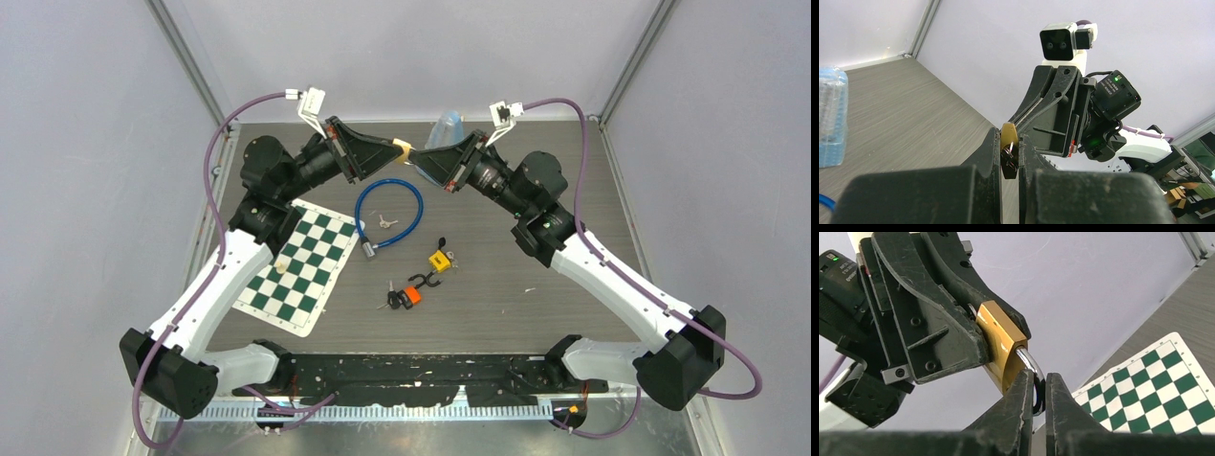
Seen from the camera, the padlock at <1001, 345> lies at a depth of 150 mm.
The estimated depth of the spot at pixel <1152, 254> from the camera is 814 mm.
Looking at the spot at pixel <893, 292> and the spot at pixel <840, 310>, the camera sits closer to the spot at pixel <893, 292>.
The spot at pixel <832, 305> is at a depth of 294 mm.
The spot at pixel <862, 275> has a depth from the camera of 225 mm.
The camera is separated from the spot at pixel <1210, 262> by 752 mm.
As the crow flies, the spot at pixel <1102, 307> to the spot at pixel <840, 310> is 653 mm.
